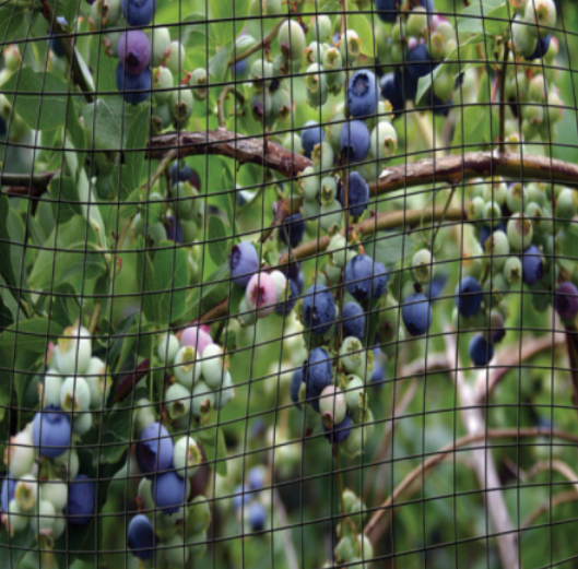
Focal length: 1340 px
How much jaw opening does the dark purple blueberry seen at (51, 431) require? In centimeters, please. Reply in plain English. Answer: For the dark purple blueberry seen at (51, 431), the width is 1.2 cm.
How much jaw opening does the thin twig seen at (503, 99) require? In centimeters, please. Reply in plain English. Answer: For the thin twig seen at (503, 99), the width is 0.2 cm.
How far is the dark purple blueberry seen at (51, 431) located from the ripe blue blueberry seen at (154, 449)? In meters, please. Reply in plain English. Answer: Measured point to point, the dark purple blueberry seen at (51, 431) and the ripe blue blueberry seen at (154, 449) are 0.032 m apart.
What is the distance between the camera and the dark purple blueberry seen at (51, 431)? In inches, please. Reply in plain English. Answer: From where the picture was taken, the dark purple blueberry seen at (51, 431) is about 16.2 in away.
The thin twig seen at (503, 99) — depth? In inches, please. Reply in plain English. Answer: The camera is separated from the thin twig seen at (503, 99) by 17.6 in.
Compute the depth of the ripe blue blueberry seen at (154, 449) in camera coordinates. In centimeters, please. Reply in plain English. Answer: The camera is separated from the ripe blue blueberry seen at (154, 449) by 41.8 cm.
